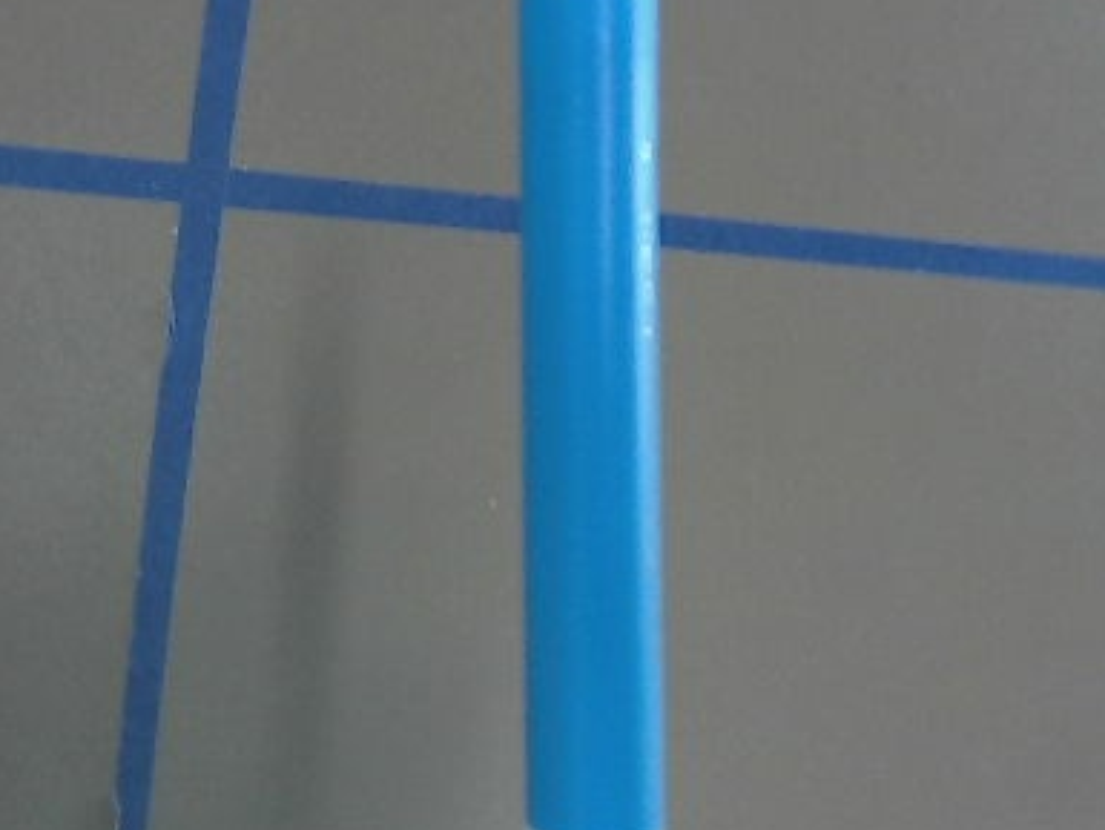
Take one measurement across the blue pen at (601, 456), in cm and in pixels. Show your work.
Actual size ≈ 1.3 cm
Opposite edges: (527, 457), (659, 456)
Size in the image = √((659 − 527)² + (457 − 456)²) = 132 px
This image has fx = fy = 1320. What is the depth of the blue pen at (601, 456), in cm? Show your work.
Distance = focal length × actual size / size in the image = 1320 × 1.3 / 132 = 13.0 cm
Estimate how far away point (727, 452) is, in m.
0.388
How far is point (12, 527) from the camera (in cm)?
34.1
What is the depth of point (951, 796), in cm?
46.2
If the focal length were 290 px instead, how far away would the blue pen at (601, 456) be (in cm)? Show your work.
Distance = focal length × actual size / size in the image = 290 × 1.3 / 132 = 2.9 cm
